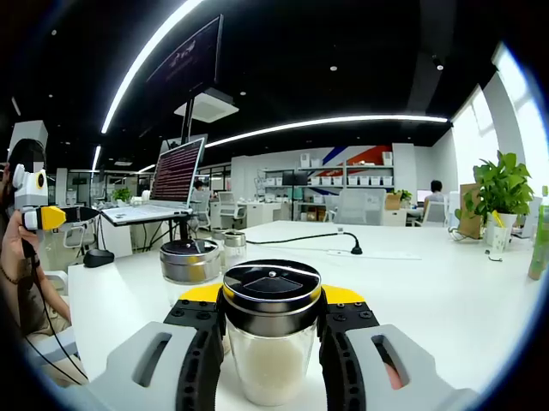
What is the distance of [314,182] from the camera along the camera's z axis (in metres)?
5.299

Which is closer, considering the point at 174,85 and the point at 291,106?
the point at 174,85

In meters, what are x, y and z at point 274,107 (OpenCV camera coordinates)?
(0.021, -1.988, 3.306)

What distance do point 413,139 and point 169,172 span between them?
578.5 centimetres

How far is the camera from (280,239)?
0.697 metres

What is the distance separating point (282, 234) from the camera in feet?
2.620

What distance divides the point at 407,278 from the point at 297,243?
40.3 centimetres

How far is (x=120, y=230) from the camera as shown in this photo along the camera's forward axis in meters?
1.358

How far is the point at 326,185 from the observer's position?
511.4 centimetres

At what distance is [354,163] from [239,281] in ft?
17.655

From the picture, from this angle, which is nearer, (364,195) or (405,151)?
(364,195)

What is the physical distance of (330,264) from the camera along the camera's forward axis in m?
0.422

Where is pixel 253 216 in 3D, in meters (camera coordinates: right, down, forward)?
(-0.399, 0.229, 3.674)

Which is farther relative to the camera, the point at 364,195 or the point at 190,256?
the point at 364,195

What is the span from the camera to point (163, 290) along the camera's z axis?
0.836 feet

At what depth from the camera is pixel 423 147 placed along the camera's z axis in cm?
365.2

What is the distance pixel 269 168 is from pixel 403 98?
4.156 metres

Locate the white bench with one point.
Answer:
(412, 282)
